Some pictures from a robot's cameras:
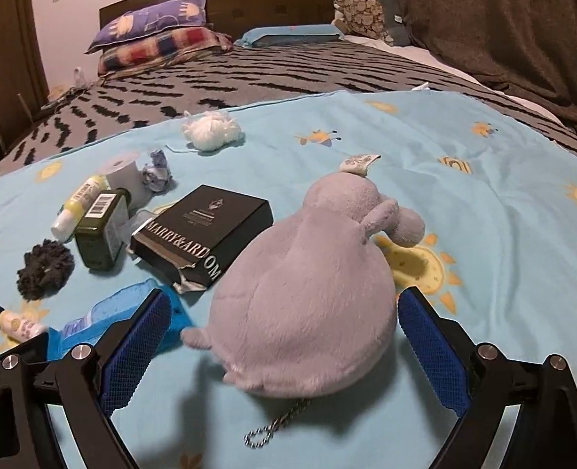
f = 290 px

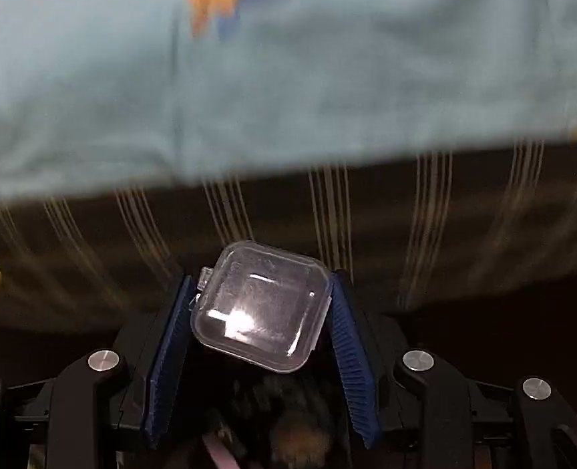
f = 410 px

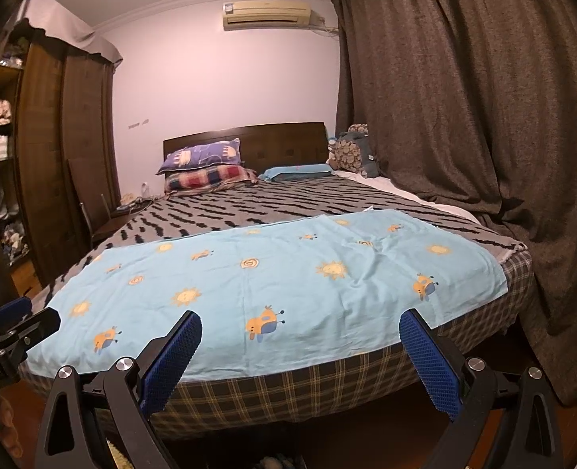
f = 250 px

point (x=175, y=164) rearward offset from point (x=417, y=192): 16.9 in.
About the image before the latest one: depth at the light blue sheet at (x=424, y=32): 5.0 in.
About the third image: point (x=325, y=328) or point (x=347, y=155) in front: Point (x=325, y=328).
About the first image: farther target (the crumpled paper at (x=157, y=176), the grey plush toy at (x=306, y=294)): The crumpled paper.
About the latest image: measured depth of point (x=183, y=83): 69.7 in.
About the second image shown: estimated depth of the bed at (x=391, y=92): 5.3 in.
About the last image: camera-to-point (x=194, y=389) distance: 11.3 in.
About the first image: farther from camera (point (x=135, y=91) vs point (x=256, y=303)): Point (x=135, y=91).
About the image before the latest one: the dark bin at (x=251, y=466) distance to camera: 17.5 in.
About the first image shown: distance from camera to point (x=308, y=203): 5.3 in.
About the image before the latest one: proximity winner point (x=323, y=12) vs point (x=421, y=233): Point (x=323, y=12).
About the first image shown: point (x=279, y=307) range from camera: 3.6 in.
